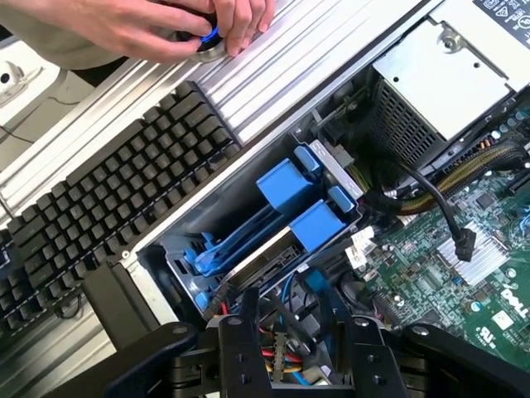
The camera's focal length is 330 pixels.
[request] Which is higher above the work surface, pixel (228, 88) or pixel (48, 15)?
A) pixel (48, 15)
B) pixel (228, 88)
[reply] A
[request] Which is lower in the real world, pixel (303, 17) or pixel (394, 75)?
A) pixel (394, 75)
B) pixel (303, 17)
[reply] B
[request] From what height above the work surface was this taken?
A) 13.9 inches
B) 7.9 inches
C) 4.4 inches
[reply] A
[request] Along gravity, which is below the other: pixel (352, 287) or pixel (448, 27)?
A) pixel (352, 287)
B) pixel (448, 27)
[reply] A
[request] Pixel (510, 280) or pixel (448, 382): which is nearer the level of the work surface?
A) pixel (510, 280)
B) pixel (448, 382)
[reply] A
